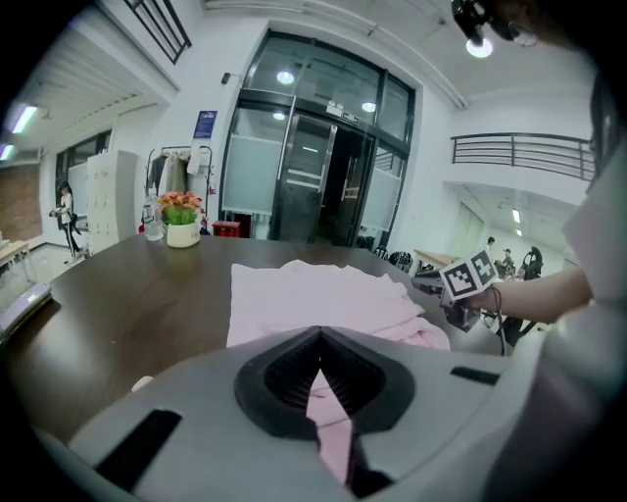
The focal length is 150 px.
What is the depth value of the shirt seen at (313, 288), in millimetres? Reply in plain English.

The range from the camera to the shirt seen at (313, 288) is 344 millimetres.

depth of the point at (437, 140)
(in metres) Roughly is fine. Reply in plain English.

From where the picture was taken, the point at (437, 140) is about 2.38 metres away.

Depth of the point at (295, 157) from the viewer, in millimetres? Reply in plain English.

Looking through the camera, the point at (295, 157) is about 2233 millimetres away.

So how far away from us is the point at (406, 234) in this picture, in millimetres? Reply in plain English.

The point at (406, 234) has a depth from the camera of 3037 millimetres.

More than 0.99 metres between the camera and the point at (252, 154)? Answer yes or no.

Yes.

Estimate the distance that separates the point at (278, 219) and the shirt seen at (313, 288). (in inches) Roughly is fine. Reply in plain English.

The distance from the point at (278, 219) to the shirt seen at (313, 288) is 93 inches.

